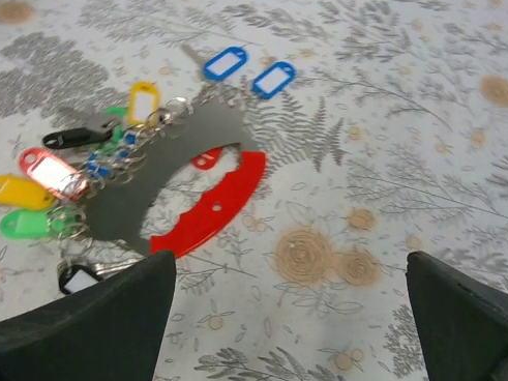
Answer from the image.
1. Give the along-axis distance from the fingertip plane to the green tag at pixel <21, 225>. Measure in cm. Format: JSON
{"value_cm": 8.7}
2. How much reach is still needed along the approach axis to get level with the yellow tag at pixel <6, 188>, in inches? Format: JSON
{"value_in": 4.4}
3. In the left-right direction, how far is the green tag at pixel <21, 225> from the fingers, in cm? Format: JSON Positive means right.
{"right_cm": -18.5}
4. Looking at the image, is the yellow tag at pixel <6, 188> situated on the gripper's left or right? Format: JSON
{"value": "left"}
